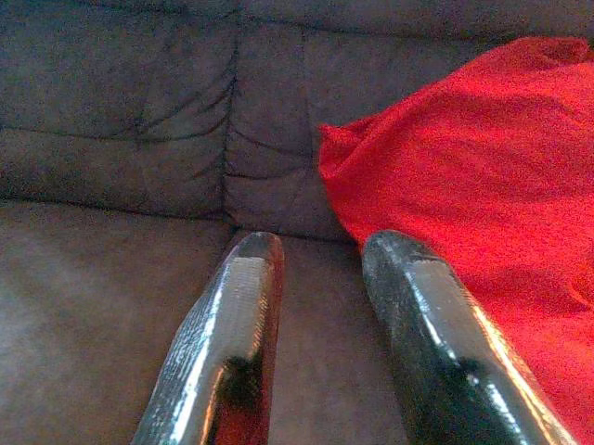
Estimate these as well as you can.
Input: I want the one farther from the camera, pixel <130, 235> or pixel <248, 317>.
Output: Pixel <130, 235>
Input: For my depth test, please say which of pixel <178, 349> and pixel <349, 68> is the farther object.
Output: Pixel <349, 68>
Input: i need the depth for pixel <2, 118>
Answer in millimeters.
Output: 558 millimetres
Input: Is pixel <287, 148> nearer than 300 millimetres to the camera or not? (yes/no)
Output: No
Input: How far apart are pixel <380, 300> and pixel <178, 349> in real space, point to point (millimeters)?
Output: 47 millimetres
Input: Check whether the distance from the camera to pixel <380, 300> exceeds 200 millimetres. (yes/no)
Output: No
